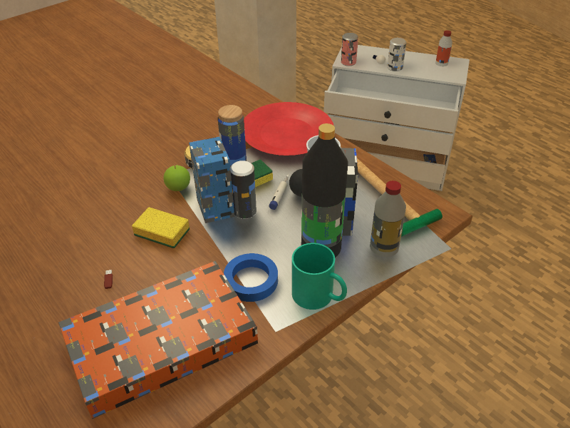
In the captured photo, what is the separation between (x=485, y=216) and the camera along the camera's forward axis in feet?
8.651

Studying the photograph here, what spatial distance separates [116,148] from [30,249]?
389 millimetres

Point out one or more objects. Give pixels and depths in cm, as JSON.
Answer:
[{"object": "hammer", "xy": [410, 213], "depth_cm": 134.3}, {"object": "plug", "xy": [108, 279], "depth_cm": 122.5}, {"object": "marker", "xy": [278, 193], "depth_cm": 140.6}, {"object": "mug", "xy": [314, 284], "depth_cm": 112.3}]

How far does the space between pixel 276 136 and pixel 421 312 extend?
102.1 centimetres

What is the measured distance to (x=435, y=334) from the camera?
85.45 inches

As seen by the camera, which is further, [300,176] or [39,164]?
[39,164]

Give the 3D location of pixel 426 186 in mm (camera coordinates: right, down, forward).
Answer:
(658, -128, 2760)

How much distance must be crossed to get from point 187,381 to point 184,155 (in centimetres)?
63.3

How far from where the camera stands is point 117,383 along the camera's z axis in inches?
39.16

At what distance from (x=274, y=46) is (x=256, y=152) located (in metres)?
1.412

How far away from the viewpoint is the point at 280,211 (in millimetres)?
1387

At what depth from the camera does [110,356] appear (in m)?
1.034

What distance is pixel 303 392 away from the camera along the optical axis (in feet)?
6.565

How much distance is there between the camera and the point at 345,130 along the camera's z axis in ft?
8.103

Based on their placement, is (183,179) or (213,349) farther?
(183,179)

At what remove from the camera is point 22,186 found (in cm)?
146.1

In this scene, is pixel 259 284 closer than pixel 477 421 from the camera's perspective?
Yes

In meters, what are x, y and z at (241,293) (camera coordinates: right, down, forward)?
(-0.087, 0.158, 1.176)
